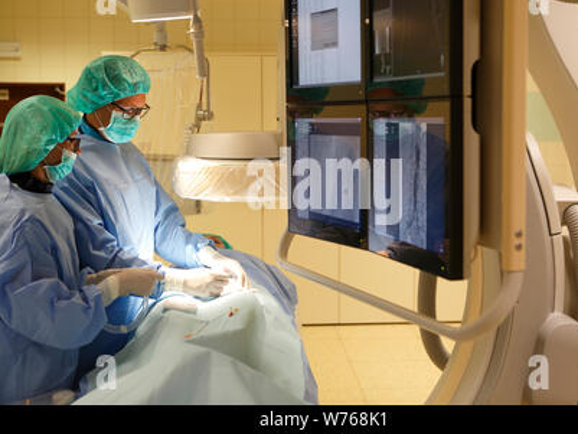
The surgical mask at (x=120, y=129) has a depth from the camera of 327 cm.
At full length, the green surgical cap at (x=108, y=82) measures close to 27 cm.
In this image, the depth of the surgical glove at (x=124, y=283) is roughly 286 cm.
